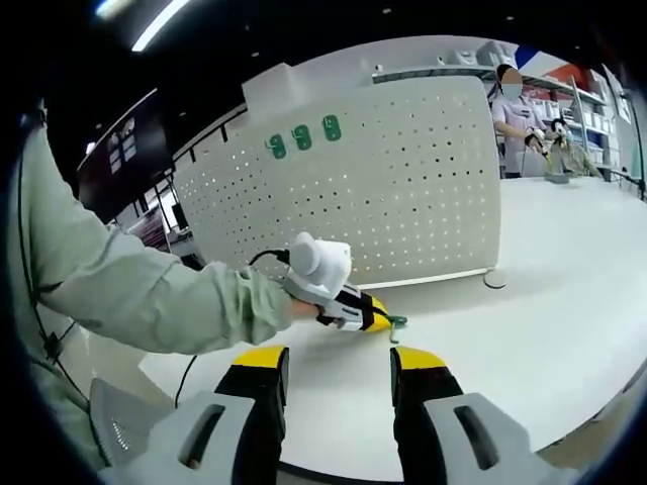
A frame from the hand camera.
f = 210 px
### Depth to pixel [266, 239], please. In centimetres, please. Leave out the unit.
44.1

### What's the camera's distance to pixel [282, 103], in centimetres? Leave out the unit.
229.4

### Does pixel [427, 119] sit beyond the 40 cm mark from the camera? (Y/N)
N

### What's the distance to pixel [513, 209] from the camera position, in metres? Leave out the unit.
0.554

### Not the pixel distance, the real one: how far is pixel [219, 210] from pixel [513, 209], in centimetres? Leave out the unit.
90.2

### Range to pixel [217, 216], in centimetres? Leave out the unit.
44.5

